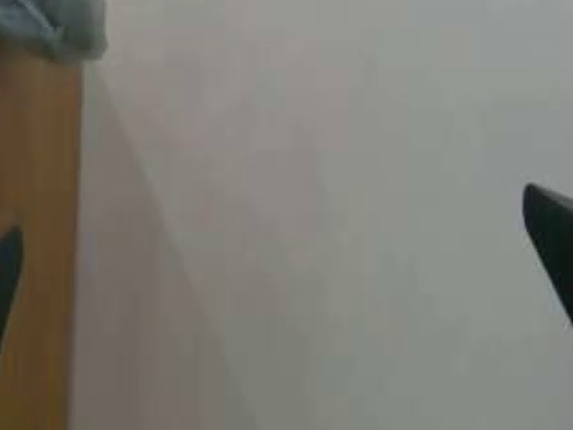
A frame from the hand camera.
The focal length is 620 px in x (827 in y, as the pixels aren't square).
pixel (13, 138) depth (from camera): 541 mm
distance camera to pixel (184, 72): 710 mm
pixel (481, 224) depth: 725 mm
